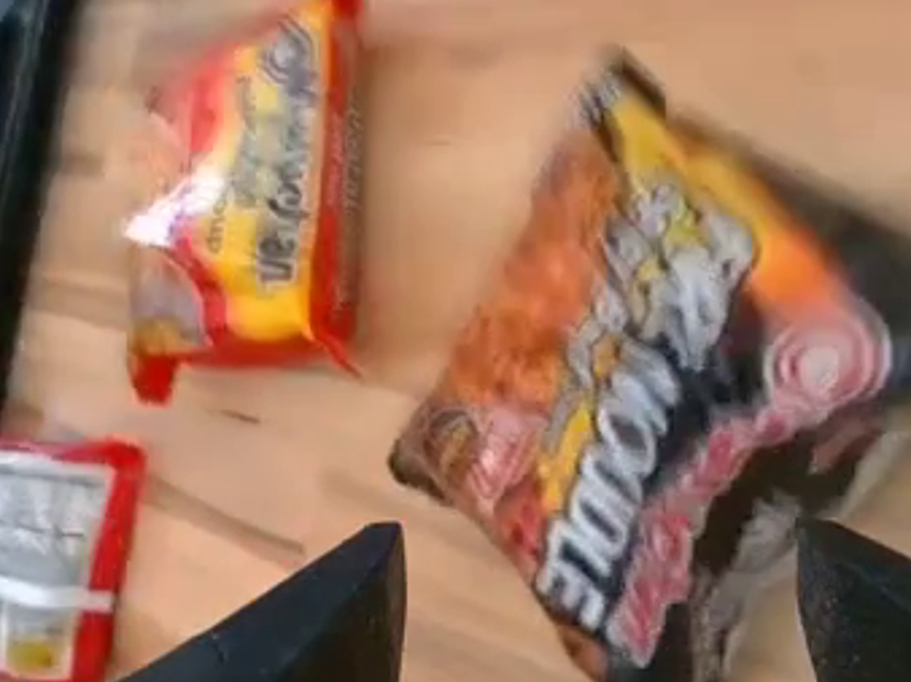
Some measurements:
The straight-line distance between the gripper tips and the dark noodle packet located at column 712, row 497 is 8.1 cm.
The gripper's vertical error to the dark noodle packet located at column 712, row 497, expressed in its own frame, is 2.7 cm down.
